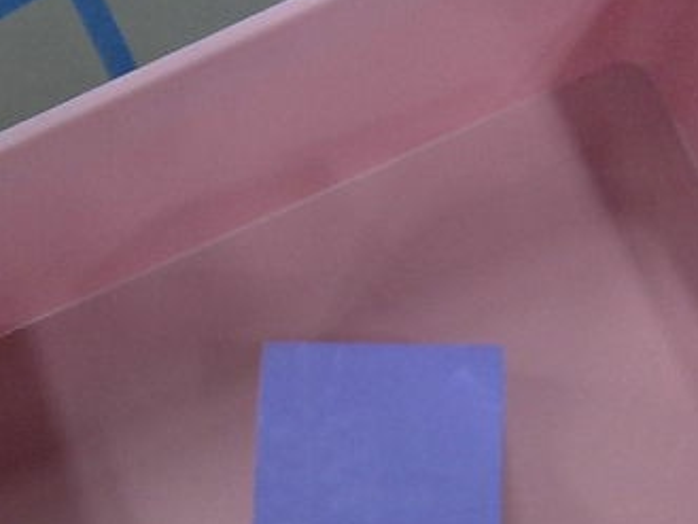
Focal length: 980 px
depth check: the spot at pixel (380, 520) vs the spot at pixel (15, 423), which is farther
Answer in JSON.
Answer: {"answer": "spot at pixel (15, 423)"}
